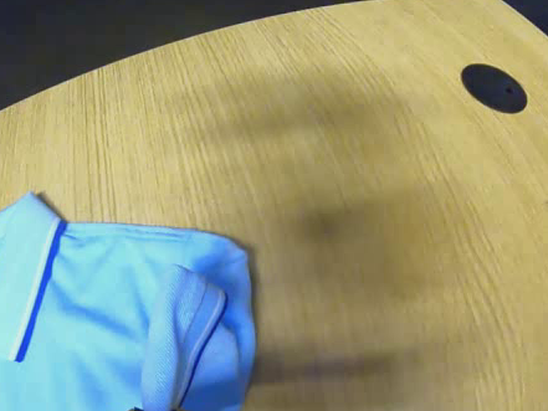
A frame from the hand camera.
Tell me the distance from the camera to the light wooden tabletop at <406, 283>. In inches, please. Answer in JSON.
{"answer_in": 7.9}
is the point at <229, 56> closer than 9 inches to the camera
Answer in JSON.
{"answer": false}
Give the depth of the point at <63, 126> relative to the camera. In inches, please. Answer in JSON.
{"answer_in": 10.9}
Camera-to-point at <308, 257> range? In inches, please. Answer in JSON.
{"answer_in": 8.4}
Estimate the camera's range to the point at <347, 211>. In inches, please. Answer in JSON.
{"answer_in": 8.8}
